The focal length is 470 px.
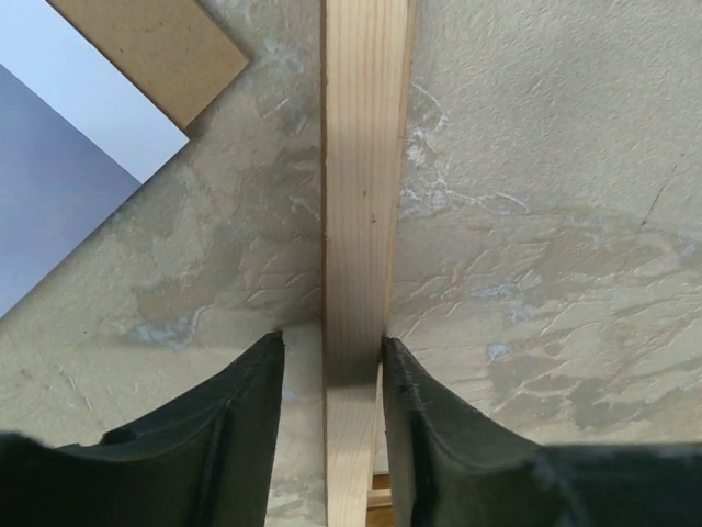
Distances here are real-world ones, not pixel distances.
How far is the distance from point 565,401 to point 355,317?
0.112 meters

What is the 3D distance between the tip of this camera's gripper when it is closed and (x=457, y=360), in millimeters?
47

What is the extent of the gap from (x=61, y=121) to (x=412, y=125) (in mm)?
81

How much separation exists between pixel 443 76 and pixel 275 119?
0.041 m

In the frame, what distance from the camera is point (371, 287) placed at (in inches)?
4.58

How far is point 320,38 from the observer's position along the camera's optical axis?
0.336 ft

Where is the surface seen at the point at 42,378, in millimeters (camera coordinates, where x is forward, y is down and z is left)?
(149, 36, 98)

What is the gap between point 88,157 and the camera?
11.1 cm

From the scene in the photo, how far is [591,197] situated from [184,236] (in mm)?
114

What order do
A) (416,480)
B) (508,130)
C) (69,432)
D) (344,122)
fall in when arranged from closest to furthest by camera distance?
1. (416,480)
2. (344,122)
3. (508,130)
4. (69,432)

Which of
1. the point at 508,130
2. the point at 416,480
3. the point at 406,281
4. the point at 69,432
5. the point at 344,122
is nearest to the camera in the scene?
the point at 416,480

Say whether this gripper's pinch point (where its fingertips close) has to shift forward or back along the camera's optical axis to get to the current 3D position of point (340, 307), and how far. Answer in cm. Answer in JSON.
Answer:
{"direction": "back", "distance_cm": 2.7}

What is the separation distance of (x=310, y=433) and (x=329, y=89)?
0.131 meters

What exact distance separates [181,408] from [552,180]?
0.108 meters

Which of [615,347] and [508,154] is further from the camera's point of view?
[615,347]

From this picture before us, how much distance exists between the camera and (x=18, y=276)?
0.127 m

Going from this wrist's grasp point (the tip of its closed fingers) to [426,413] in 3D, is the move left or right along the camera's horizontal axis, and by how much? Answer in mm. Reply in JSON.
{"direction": "right", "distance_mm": 19}

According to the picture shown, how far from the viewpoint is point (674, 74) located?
0.116m

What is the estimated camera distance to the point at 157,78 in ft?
0.337

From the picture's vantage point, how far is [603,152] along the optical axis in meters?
0.125

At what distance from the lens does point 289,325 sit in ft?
0.484

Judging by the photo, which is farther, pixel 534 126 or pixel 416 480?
pixel 534 126

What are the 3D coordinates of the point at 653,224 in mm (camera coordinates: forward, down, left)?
(141, -12, -92)

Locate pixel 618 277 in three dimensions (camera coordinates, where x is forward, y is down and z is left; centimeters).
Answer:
(15.1, 0.4, -8.7)

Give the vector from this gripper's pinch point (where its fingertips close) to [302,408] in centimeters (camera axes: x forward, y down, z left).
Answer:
(2.2, 2.7, 1.2)

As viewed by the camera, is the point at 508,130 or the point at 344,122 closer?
the point at 344,122

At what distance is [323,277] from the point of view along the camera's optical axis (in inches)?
4.92
